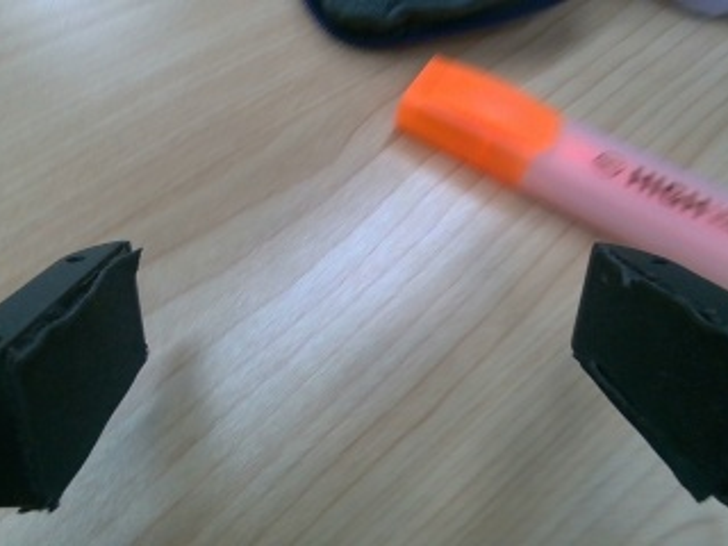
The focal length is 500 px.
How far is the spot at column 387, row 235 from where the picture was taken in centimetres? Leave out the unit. 13.2
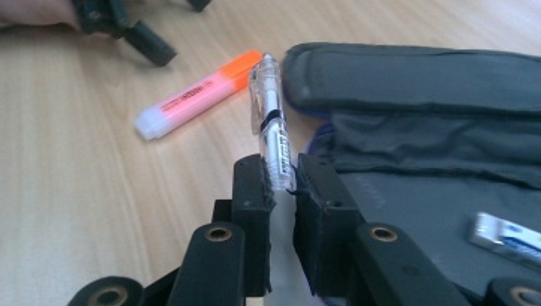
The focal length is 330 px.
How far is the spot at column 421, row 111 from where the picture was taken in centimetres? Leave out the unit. 22.1
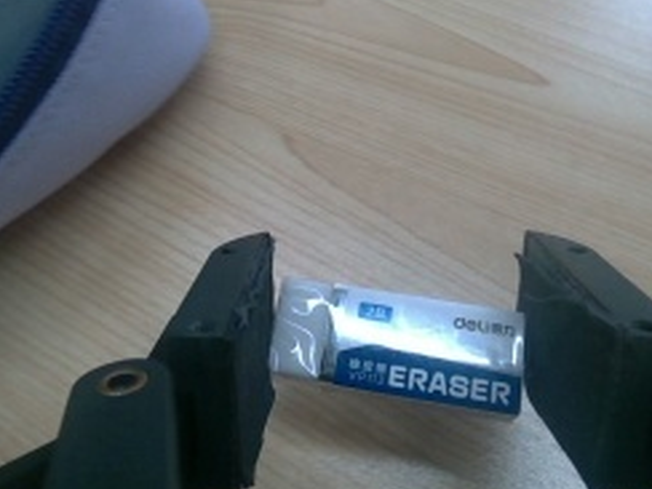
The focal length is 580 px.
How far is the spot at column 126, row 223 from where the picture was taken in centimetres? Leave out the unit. 14.7
